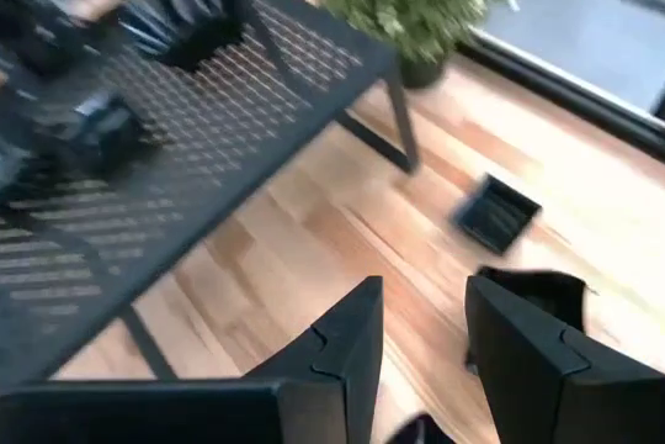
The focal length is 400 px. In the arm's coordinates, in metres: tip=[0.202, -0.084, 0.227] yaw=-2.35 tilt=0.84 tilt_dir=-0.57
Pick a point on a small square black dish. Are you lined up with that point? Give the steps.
Small square black dish: pixel (498, 211)
Where the gripper would land, going straight down: (473, 378)
Error right in the image: about 0.035 m
Error up in the image: about 0.145 m
Image right, in the arm's axes = (cos(yaw), sin(yaw)) = (cos(-2.35), sin(-2.35)) = (-0.703, -0.711)
Image up, in the arm's axes = (-sin(yaw), cos(yaw)) = (0.711, -0.703)
Move = error right * image right + error up * image up = 0.035 * (-0.703, -0.711) + 0.145 * (0.711, -0.703) = (0.078, -0.127) m
Target = tip + move = (0.202, -0.084) + (0.078, -0.127) = (0.280, -0.211) m
Length of the move = sqrt(0.078^2 + (-0.127)^2) = 0.149 m
Lined up (within 0.02 m)? 0.149 >= 0.02, so no
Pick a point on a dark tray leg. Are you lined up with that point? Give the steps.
Dark tray leg: pixel (136, 327)
Where the gripper would land, going straight down: (473, 378)
Error right in the image: about -0.326 m
Error up in the image: about 0.052 m
Image right, in the arm's axes = (cos(yaw), sin(yaw)) = (cos(-2.35), sin(-2.35)) = (-0.703, -0.711)
Image up, in the arm's axes = (-sin(yaw), cos(yaw)) = (0.711, -0.703)
Move = error right * image right + error up * image up = -0.326 * (-0.703, -0.711) + 0.052 * (0.711, -0.703) = (0.266, 0.195) m
Target = tip + move = (0.202, -0.084) + (0.266, 0.195) = (0.468, 0.111) m
Length of the move = sqrt(0.266^2 + 0.195^2) = 0.330 m
Lined up (within 0.02 m)? 0.330 >= 0.02, so no
